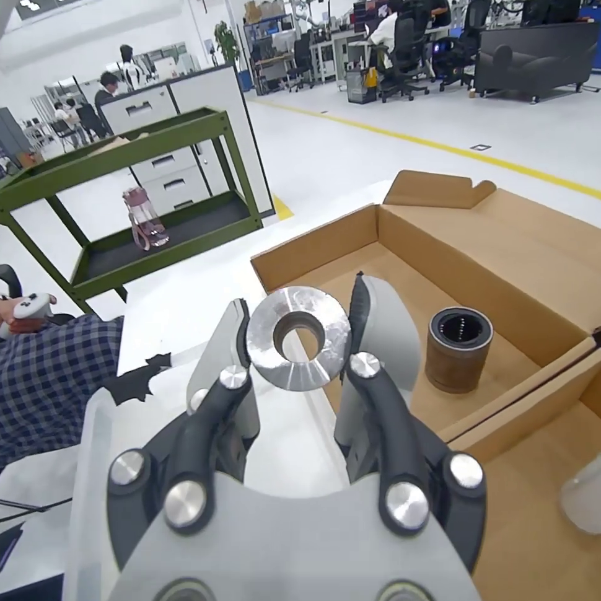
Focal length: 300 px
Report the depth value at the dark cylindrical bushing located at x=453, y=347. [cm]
24.5 centimetres.
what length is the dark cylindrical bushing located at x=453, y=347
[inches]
3.3 inches.
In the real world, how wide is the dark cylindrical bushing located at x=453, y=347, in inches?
2.0 inches.
